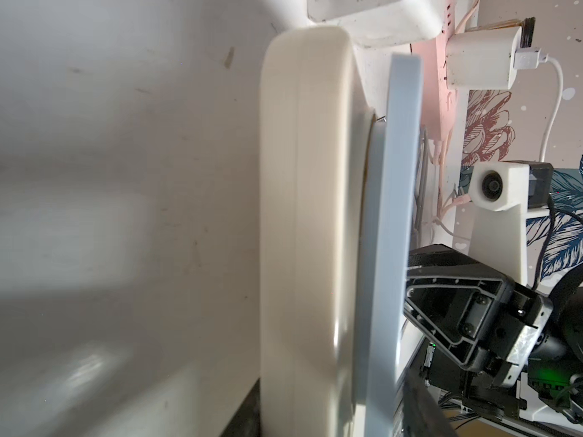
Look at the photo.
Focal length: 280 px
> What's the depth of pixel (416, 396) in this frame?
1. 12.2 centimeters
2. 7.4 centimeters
2.
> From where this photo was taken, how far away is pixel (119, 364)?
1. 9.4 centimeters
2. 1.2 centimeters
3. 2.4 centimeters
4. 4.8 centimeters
1.
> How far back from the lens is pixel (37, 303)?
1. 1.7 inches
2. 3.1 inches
2.
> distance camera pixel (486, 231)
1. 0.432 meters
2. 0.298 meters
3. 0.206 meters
3.
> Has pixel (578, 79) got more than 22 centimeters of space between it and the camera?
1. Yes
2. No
1.
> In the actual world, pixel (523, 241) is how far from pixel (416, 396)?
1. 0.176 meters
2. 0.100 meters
1.
